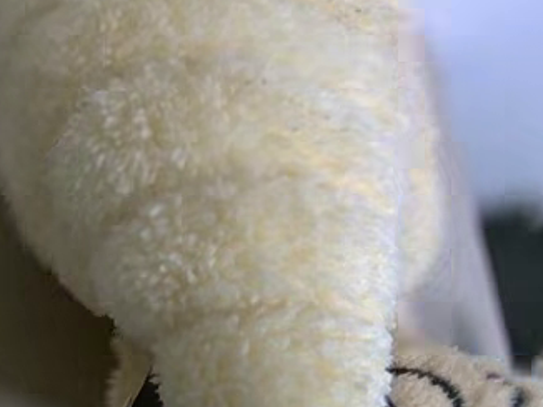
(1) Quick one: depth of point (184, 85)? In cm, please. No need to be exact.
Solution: 7 cm
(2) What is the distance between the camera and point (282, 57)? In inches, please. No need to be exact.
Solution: 3 in
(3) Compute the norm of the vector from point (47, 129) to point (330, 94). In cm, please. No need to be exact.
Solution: 3 cm
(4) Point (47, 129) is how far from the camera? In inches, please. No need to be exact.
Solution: 3 in
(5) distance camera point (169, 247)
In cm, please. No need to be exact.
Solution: 6 cm
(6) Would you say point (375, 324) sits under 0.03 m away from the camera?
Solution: No
